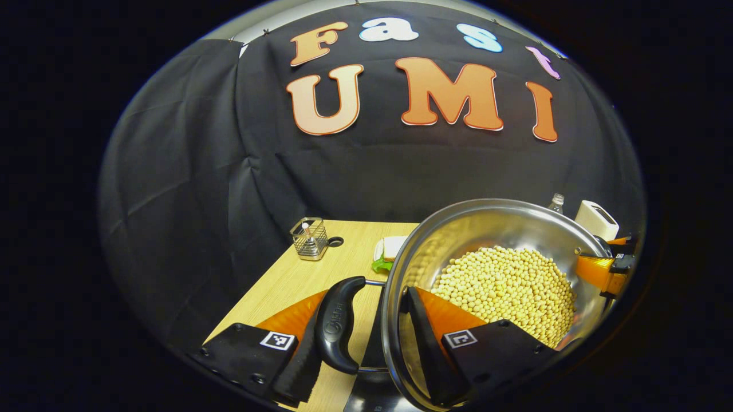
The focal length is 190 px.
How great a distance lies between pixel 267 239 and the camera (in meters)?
0.685

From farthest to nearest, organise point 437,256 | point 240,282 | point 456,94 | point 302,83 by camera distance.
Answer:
point 240,282, point 302,83, point 456,94, point 437,256

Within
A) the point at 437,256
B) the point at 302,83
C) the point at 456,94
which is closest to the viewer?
the point at 437,256

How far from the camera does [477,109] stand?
16.16 inches

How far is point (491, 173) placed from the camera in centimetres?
51.2

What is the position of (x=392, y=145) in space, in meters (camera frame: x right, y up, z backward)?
(0.086, 0.229, -0.555)

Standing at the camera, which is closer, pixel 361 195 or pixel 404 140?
pixel 404 140

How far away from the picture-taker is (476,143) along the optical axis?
1.560 ft

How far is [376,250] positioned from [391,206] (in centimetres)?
25.5

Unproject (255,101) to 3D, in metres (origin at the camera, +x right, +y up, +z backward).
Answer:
(-0.469, 0.509, -0.530)

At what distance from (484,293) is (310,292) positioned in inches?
13.73

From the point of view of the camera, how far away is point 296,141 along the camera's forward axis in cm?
61.9

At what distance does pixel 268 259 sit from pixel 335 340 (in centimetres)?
76.4

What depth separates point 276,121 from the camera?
0.588 meters

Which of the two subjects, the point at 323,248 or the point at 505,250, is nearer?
the point at 505,250

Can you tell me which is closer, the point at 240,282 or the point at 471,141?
the point at 471,141

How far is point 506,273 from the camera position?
156mm

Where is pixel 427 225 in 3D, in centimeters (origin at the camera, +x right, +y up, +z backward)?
(5.7, -1.9, -16.2)

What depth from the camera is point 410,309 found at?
0.106 metres

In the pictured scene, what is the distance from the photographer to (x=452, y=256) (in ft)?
0.642

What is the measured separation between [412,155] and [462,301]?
1.690 ft

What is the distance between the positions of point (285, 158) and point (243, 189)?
22.8 centimetres

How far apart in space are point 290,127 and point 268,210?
0.399m
